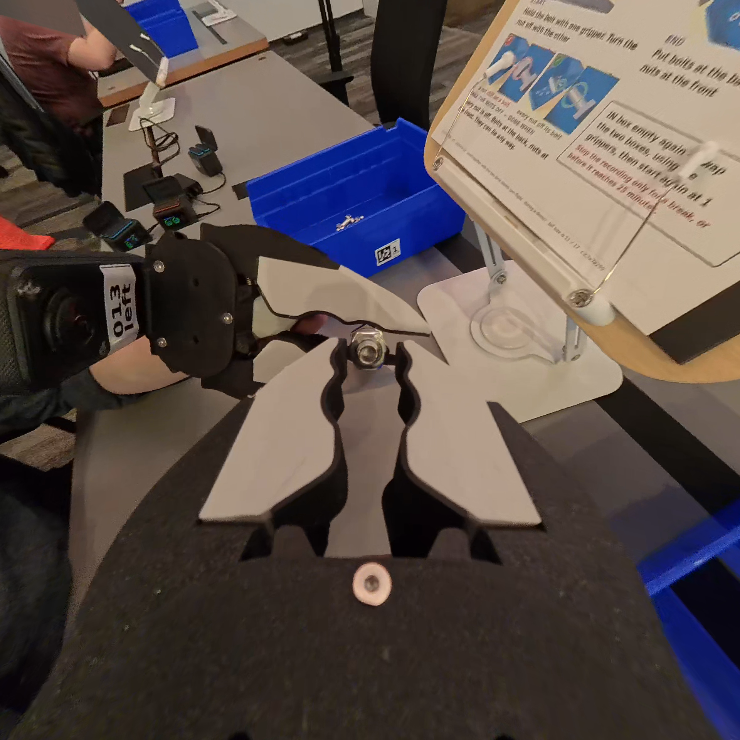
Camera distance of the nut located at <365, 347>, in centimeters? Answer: 13.2
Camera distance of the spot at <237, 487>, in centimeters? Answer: 6.7
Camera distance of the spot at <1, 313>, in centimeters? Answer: 8.7
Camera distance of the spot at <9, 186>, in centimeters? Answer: 282.0
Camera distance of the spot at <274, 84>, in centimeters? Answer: 112.8
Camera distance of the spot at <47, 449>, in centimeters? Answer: 134.1
